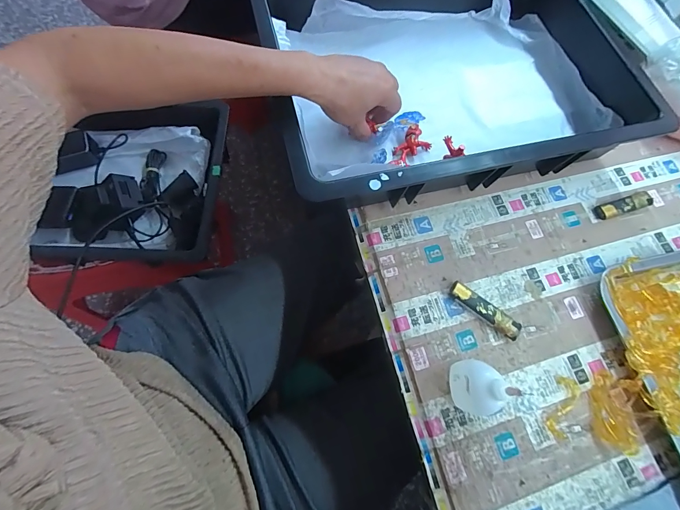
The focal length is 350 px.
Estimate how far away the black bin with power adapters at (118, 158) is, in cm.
62.7
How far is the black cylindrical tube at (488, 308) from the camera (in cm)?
38.0
